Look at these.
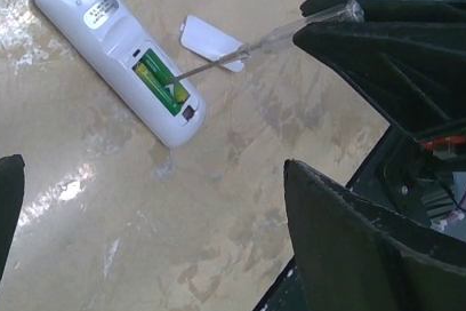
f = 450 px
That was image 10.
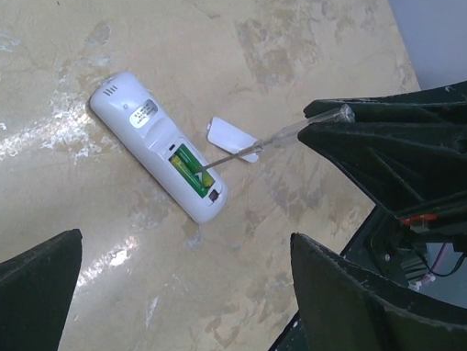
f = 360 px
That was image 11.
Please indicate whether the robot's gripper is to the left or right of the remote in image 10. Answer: Right.
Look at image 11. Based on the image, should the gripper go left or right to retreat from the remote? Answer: Right.
